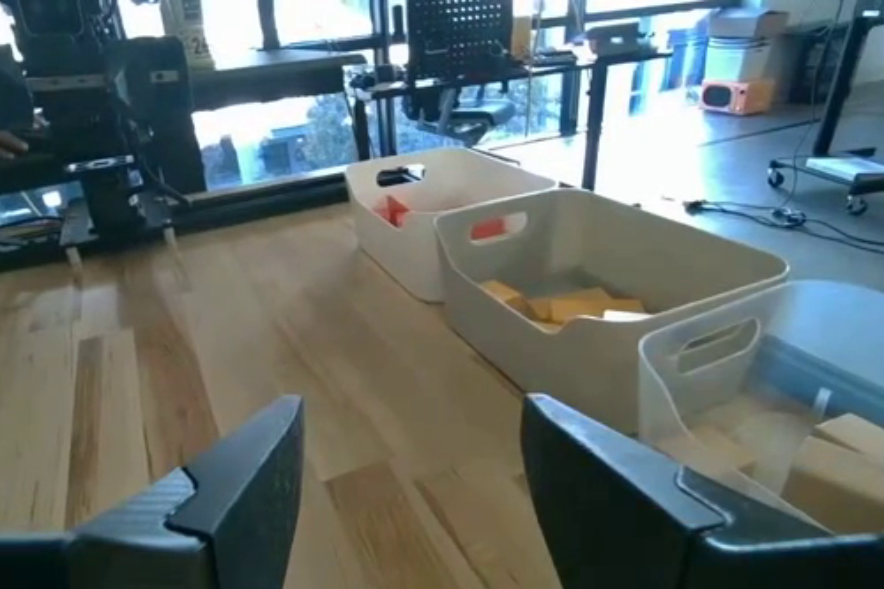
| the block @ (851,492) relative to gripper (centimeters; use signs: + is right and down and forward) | +19, +9, +10 |
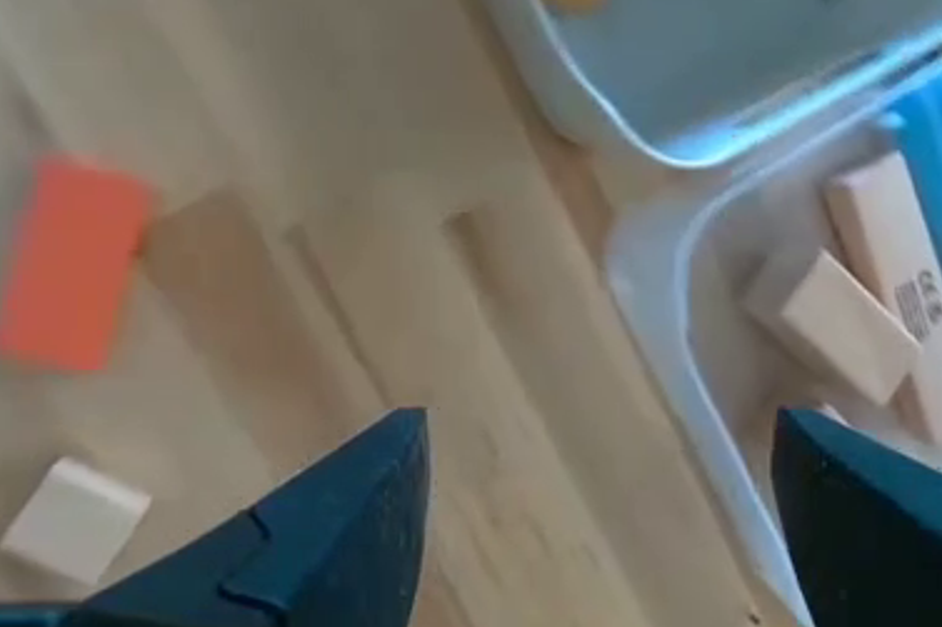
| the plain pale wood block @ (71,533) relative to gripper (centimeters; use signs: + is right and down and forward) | -16, +10, +12 |
